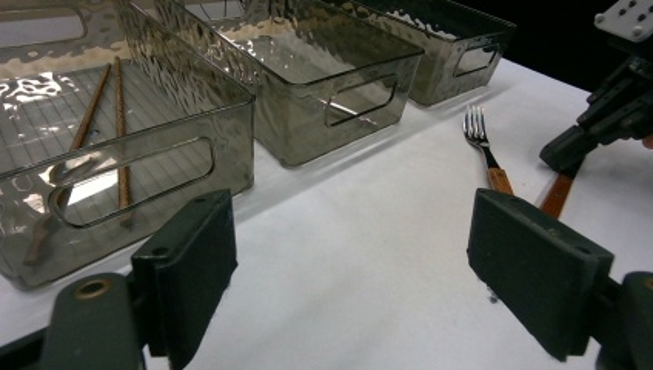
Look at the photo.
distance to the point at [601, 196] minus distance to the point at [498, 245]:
22.1 centimeters
